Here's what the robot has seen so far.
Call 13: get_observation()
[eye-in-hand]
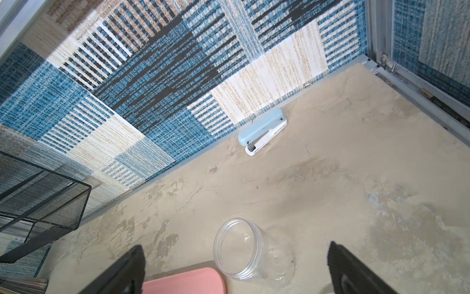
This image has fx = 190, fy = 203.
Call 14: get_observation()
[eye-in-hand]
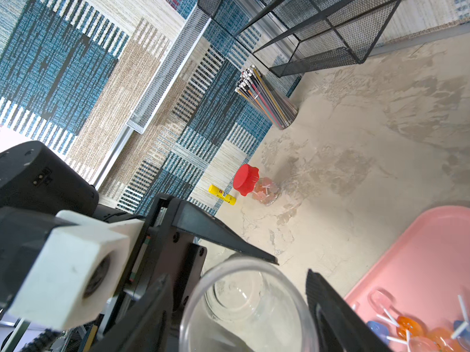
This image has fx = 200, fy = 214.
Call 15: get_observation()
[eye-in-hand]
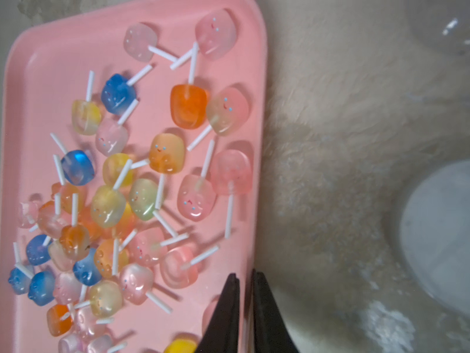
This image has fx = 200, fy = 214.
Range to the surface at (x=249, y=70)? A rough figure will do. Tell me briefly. The surface at (x=249, y=70) sits about 0.11 meters away.
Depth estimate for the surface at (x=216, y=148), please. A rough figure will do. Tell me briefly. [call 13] Close to 0.49 meters.
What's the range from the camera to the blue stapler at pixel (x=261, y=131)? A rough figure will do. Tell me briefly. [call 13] The blue stapler at pixel (x=261, y=131) sits about 0.39 meters away.
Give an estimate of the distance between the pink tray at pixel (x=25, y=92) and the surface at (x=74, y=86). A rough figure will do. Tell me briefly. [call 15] It comes to 0.06 meters.
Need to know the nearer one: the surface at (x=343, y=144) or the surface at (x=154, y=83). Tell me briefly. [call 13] It looks like the surface at (x=343, y=144) is nearer.
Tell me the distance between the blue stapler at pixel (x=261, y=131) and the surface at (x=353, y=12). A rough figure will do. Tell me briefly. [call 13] approx 0.28 meters
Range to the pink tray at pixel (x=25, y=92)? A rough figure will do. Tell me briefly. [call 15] It's 0.18 meters away.
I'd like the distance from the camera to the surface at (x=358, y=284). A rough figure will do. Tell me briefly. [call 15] I'd say 0.09 meters.
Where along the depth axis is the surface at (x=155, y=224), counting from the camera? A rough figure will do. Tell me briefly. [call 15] Roughly 0.13 meters.
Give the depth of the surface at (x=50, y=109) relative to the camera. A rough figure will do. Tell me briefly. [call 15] Close to 0.17 meters.
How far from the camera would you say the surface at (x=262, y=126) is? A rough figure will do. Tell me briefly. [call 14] Roughly 0.78 meters.
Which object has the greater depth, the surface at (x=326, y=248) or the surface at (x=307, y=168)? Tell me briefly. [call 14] Looks like the surface at (x=307, y=168).
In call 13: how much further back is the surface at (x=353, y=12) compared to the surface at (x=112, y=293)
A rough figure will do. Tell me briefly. 0.30 meters more distance.
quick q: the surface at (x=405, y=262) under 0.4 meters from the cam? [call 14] yes
